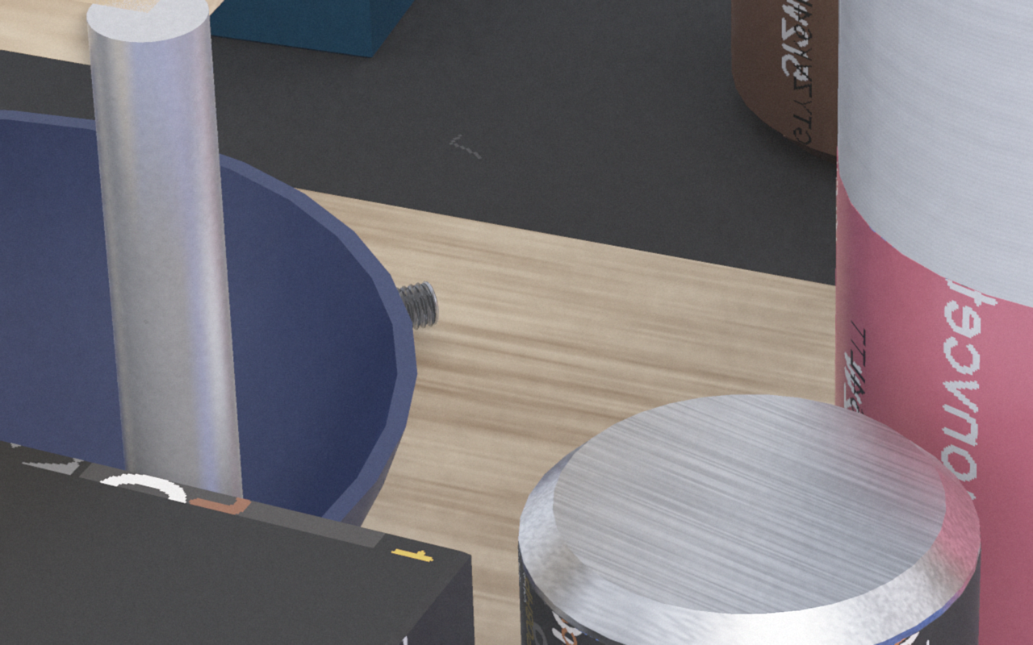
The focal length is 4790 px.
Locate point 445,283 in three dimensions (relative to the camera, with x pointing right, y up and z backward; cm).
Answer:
(-1.2, 0.7, -83.2)

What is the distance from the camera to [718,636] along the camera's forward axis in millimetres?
529

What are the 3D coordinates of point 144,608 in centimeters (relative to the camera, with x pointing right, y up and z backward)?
(-3.8, -3.0, -49.6)

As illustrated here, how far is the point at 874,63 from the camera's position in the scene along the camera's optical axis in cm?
55.5

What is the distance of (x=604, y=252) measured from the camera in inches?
33.03

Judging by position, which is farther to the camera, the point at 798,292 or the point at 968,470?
the point at 798,292

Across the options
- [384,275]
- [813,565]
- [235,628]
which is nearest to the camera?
[235,628]

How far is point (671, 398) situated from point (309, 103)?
134mm

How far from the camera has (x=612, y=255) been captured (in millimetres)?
838

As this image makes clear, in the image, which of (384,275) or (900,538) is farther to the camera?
(384,275)

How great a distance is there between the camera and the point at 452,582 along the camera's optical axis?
500mm

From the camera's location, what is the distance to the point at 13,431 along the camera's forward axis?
77.8 centimetres

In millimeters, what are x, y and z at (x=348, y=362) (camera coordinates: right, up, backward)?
(-26, -6, -741)

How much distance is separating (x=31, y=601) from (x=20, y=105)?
16.40 inches

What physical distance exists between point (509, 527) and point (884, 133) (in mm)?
221

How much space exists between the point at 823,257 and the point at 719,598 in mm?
323

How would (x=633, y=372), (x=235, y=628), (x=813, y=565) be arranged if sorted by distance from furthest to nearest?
(x=633, y=372) → (x=813, y=565) → (x=235, y=628)

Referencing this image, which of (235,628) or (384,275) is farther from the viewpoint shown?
(384,275)

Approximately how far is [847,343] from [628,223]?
0.918 ft

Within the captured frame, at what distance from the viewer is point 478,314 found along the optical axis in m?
0.823

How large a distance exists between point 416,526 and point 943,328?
0.721ft

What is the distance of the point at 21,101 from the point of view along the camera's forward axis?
35.69 inches

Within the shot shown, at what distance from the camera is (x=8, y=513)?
51.1 cm
